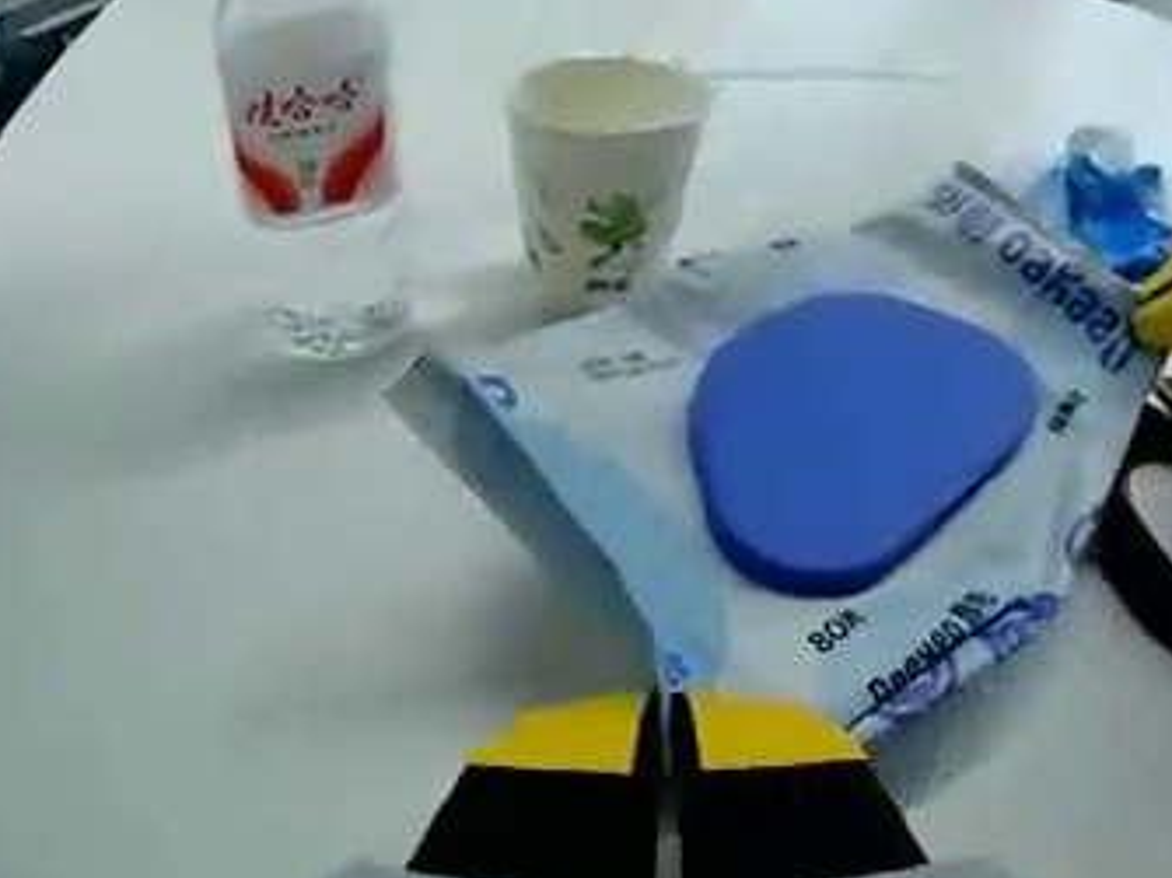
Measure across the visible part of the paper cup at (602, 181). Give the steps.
True size: about 5.8 cm
Edges: (516, 181), (687, 181)
Apparent size = 687 - 516 = 171 px
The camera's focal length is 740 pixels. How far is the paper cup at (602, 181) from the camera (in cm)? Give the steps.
Distance from the camera = focal length * true size / apparent size = 740 * 5.8 / 171 = 25.1 cm
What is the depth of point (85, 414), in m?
0.218
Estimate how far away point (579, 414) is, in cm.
16.5
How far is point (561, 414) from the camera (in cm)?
16.2
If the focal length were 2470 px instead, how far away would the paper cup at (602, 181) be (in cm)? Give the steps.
Distance from the camera = focal length * true size / apparent size = 2470 * 5.8 / 171 = 83.8 cm
